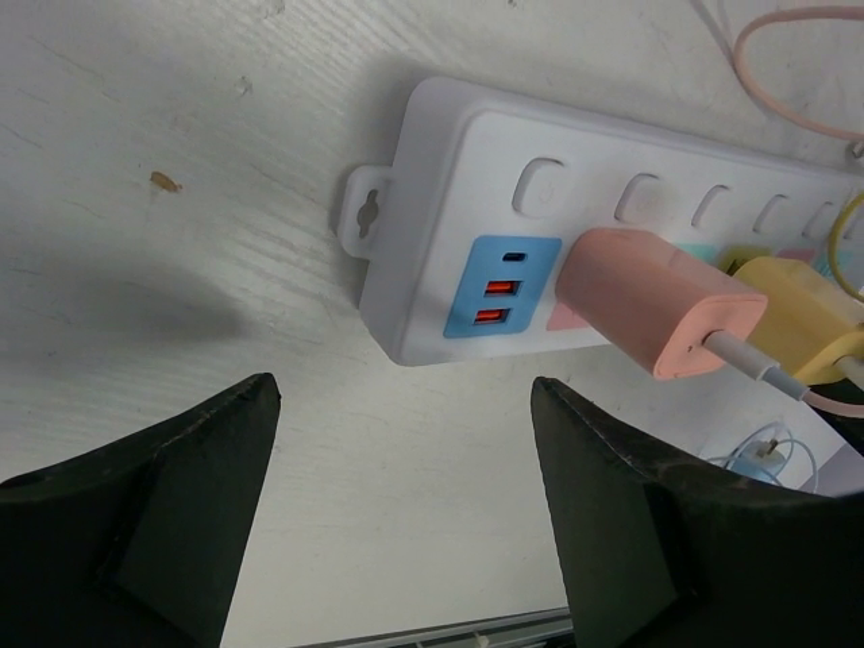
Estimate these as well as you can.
> After mirroring the image horizontally, which of the two has the larger x coordinate, the yellow plug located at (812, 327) or the power strip?
A. the yellow plug B. the power strip
B
> If the yellow plug were pushed sideways toward the image's nearest edge, would it go left or right?
A. left B. right
B
> Scanning this photo from top to bottom, which do you reach first, the yellow plug or the power strip?
A. the yellow plug B. the power strip
B
